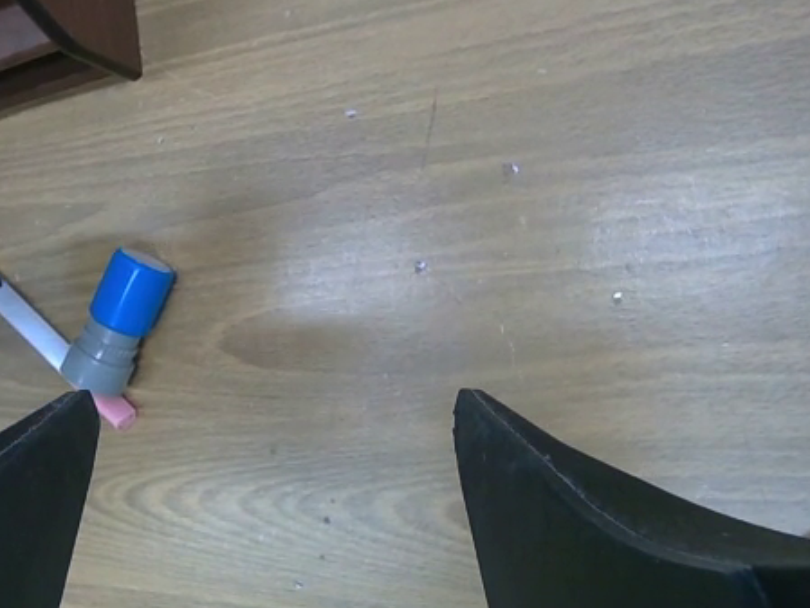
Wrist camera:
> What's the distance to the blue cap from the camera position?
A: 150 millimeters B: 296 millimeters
B
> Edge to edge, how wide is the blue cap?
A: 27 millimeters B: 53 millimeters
A
